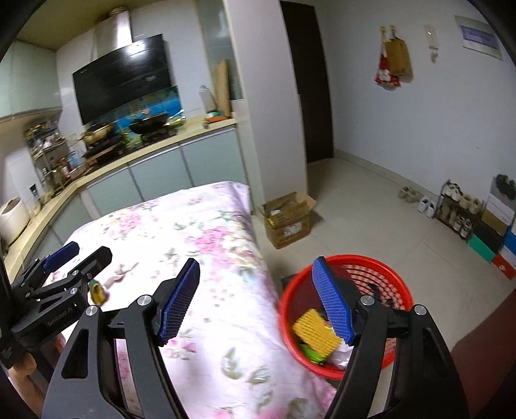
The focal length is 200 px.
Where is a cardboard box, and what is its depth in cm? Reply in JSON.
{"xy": [285, 214], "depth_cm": 114.9}
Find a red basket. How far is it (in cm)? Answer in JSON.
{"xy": [373, 278], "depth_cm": 28.7}
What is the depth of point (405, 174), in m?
1.519
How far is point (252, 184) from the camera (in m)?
1.356
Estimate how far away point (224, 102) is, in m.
1.138
